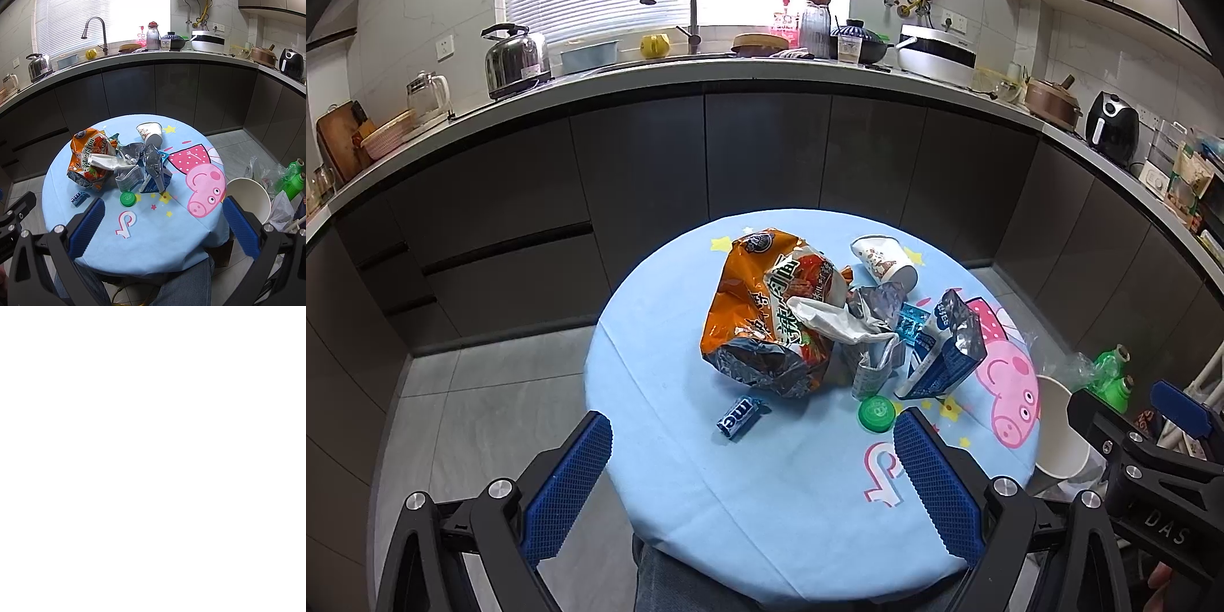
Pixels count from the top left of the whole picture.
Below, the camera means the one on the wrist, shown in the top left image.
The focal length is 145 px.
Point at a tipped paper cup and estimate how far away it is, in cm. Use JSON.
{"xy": [151, 134], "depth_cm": 40.6}
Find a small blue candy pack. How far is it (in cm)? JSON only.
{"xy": [79, 198], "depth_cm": 29.9}
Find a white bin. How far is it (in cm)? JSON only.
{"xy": [250, 196], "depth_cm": 48.5}
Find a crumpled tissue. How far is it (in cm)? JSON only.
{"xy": [105, 162], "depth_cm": 31.6}
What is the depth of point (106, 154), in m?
0.330
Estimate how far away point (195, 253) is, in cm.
29.2
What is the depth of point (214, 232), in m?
0.273
